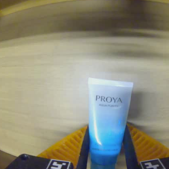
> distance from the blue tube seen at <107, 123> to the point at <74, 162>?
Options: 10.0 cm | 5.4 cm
5.4 cm
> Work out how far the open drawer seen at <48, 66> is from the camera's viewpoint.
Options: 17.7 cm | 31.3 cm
17.7 cm
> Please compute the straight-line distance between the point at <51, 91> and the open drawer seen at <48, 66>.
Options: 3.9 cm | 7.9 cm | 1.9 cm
3.9 cm
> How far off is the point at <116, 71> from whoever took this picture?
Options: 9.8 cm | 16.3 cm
16.3 cm
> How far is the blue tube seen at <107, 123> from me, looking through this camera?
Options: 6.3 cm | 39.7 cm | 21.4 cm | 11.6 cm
11.6 cm
